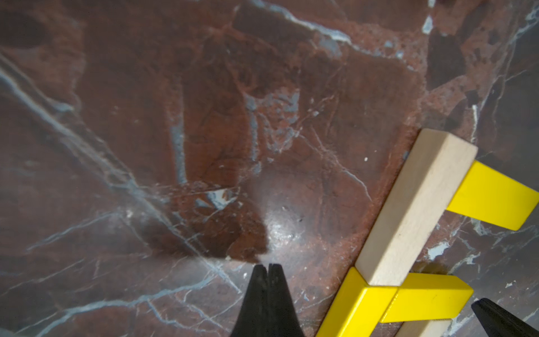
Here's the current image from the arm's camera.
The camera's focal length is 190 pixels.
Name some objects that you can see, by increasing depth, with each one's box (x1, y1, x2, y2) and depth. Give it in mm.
1. natural wooden block: [355, 129, 477, 286]; 95 mm
2. yellow block: [316, 267, 397, 337]; 117 mm
3. yellow block: [380, 273, 473, 323]; 135 mm

